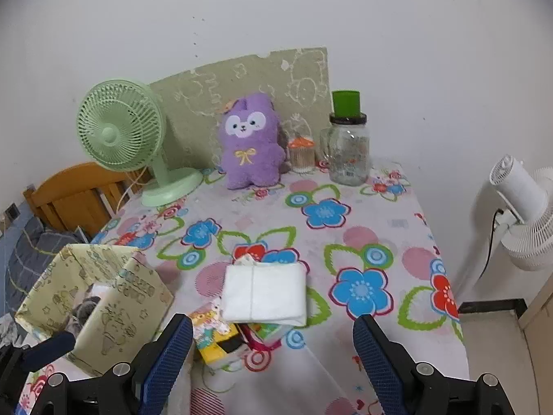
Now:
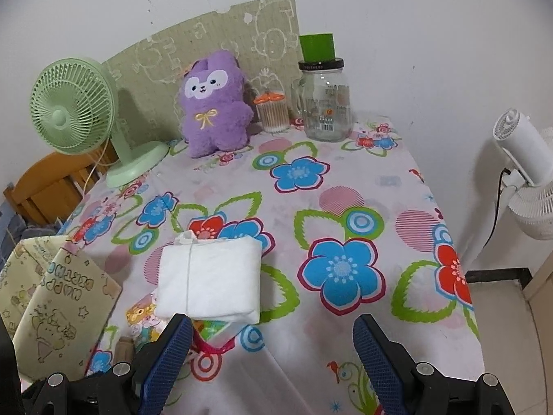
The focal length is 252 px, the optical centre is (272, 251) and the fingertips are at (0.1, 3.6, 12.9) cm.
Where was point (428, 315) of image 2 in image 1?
[424, 325]
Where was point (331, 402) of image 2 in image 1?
[356, 384]
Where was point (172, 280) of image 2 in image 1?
[237, 292]
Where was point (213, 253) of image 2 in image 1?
[271, 273]
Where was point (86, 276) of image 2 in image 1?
[149, 283]
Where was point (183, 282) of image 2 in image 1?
[247, 294]
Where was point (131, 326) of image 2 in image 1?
[193, 327]
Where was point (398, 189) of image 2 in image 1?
[406, 230]
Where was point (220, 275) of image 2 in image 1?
[278, 290]
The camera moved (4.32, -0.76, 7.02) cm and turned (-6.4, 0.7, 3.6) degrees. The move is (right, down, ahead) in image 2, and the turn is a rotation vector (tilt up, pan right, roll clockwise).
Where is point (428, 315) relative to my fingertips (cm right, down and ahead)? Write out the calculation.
In image 1: (424, 325)
Lens distortion: too large to triangulate
Depth ≈ 17.7 cm
Right of the camera ≈ 13.1 cm
Down from the camera ≈ 5.3 cm
From the fingertips = (right, down, depth) - fingertips = (13.1, 5.3, 17.7) - (0.1, 3.6, 12.9) = (13.0, 1.7, 4.8) cm
Would the fingertips close on that exact spot? no
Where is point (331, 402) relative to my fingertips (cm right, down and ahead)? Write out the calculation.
In image 1: (356, 384)
Lens distortion: large, but it mostly cancels out here
Without the rotation = (356, 384) rotated by (6.4, -0.7, -3.6) degrees = (355, 344)
Parallax in y = 344 - 402 = -58 px
Pixels from centre = 344 - 251 = 93 px
Depth = (focal length * move down - pixels from centre * move ahead) / parallax = (252 * (-0.76) - 93 * 7.02) / (-58) = (-191.52 - 652.86) / (-58) = -844.38 / (-58) = 14.6 cm
Right of the camera ≈ 4.1 cm
Down from the camera ≈ 10.3 cm
From the fingertips = (right, down, depth) - fingertips = (4.1, 10.3, 14.6) - (0.1, 3.6, 12.9) = (4.0, 6.7, 1.7) cm
Would the fingertips close on that exact spot? no
